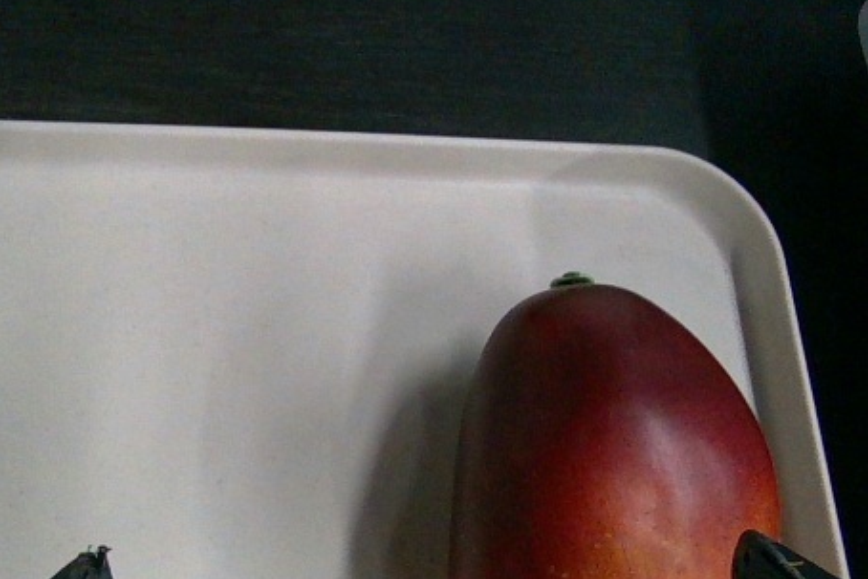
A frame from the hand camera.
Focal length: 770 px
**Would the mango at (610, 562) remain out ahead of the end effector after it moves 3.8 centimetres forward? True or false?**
false

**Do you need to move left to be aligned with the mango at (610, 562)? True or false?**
false

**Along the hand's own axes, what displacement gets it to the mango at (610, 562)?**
3.5 centimetres right, then 2.1 centimetres down, then 2.0 centimetres forward

